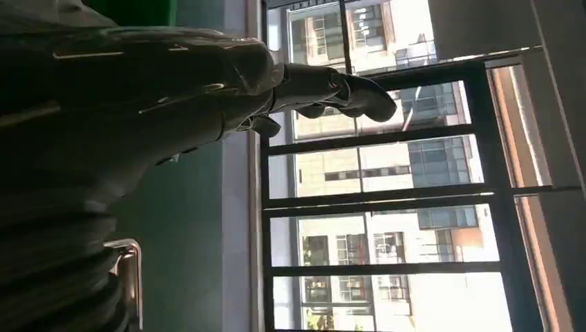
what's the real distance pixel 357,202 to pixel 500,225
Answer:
1.03 meters
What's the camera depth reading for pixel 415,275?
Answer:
2.28 meters
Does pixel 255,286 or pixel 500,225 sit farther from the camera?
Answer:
pixel 255,286
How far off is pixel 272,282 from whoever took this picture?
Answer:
2.73 meters
